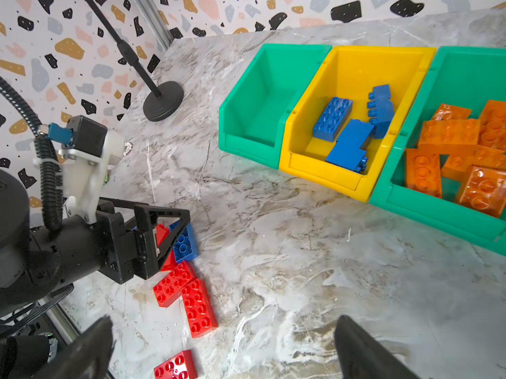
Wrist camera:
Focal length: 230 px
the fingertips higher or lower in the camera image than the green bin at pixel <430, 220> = lower
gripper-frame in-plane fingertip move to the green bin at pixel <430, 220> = 21.3 cm right / 3.4 cm down
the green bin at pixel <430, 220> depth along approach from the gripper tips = 14.0 cm
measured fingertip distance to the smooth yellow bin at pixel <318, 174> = 25.0 cm
